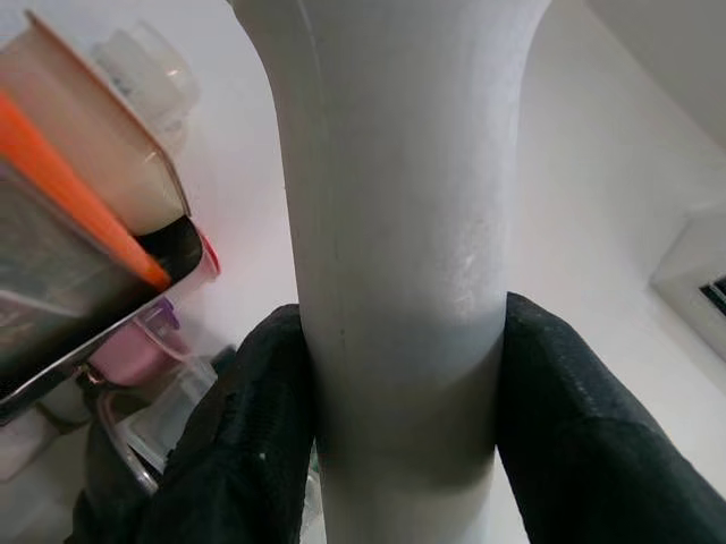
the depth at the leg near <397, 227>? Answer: About 6.6 centimetres
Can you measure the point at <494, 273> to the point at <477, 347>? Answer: About 1.2 centimetres
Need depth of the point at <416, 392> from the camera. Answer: About 7.4 centimetres
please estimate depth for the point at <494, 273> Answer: About 7.2 centimetres
